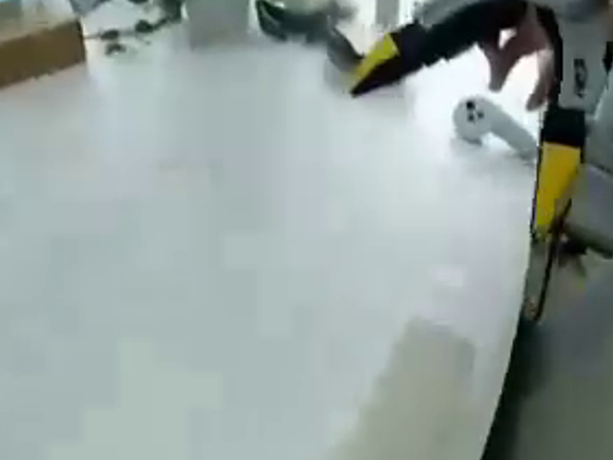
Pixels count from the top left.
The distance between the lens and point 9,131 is 60 cm.
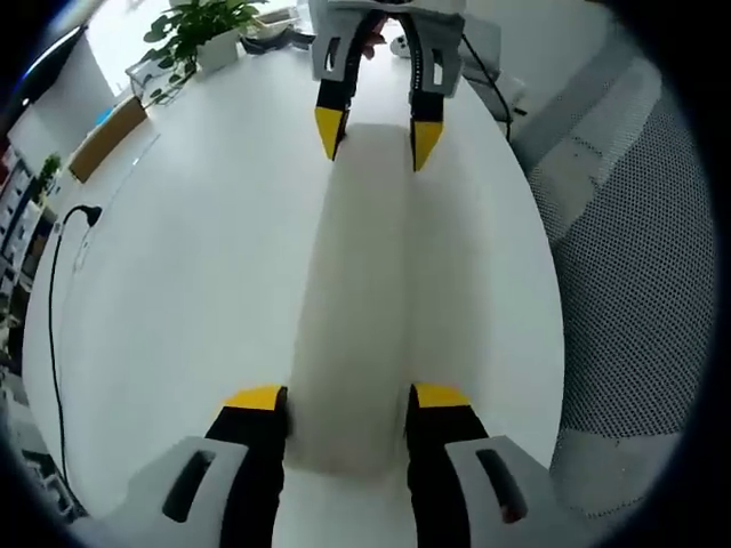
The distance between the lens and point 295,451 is 8 cm.
